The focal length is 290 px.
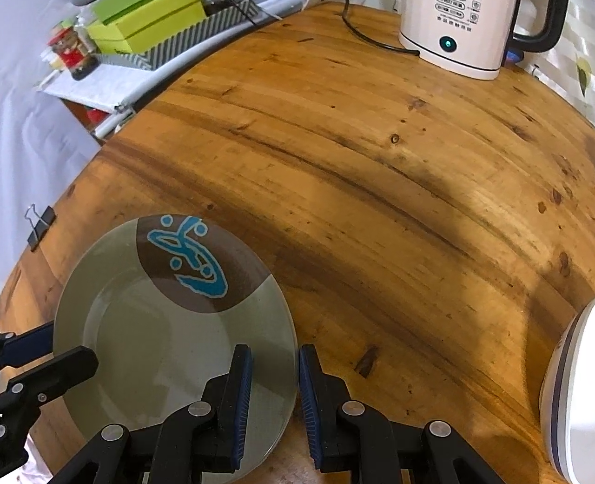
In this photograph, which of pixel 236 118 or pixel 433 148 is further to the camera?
pixel 236 118

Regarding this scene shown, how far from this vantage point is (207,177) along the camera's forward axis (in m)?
0.213

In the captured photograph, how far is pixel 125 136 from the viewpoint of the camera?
263 mm

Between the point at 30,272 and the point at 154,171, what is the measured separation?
7.06 inches

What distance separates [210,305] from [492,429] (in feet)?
0.597

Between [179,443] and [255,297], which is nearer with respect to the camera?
[179,443]

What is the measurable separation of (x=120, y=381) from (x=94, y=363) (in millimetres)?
20

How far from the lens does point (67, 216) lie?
22.5cm

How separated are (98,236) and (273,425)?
210 mm

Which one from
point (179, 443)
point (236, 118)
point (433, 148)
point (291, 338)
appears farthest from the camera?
point (236, 118)

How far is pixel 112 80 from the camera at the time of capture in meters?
0.359

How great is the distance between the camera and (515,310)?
0.476ft

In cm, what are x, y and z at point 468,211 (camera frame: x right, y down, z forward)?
(12.3, -2.5, 17.9)

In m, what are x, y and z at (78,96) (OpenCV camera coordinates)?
(-0.405, -0.302, 0.377)

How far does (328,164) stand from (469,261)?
0.120 m

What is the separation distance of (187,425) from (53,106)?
3.723 feet

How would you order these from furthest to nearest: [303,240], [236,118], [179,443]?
[236,118]
[303,240]
[179,443]

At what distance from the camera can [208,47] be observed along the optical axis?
0.373 m

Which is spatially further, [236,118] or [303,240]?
[236,118]

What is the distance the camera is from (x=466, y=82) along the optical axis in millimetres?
255

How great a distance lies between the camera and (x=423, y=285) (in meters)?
0.160

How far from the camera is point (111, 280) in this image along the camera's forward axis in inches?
5.42

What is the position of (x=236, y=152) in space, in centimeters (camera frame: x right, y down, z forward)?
(-4.8, -7.4, 22.2)
